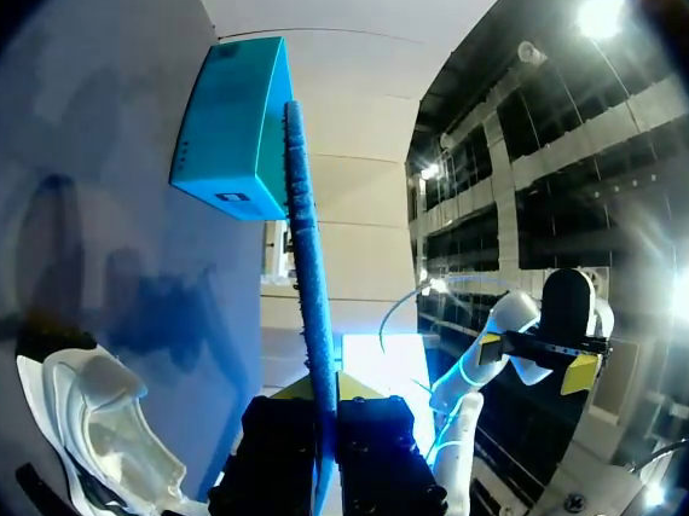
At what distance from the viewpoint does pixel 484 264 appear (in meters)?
4.90

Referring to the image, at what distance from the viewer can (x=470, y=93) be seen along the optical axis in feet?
14.45

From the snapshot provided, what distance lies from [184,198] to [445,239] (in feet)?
21.21

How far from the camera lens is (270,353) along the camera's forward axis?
201.8 centimetres

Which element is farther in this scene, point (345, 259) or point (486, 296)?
point (486, 296)

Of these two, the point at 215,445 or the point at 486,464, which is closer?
the point at 215,445

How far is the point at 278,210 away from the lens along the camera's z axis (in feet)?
1.78

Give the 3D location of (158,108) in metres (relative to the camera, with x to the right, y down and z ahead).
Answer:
(-0.247, -0.212, 0.235)

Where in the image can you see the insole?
(310, 282)

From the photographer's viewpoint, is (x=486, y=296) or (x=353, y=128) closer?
(x=353, y=128)

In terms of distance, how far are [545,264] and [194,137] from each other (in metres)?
4.73

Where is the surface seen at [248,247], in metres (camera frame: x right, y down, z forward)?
(-0.305, -0.037, 0.774)

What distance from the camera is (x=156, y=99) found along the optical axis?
0.22 meters

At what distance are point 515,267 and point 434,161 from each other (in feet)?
12.45

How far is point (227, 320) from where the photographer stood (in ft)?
1.95

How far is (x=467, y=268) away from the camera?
5.39 meters

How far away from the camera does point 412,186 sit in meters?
6.70

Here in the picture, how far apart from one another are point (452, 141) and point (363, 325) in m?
5.59
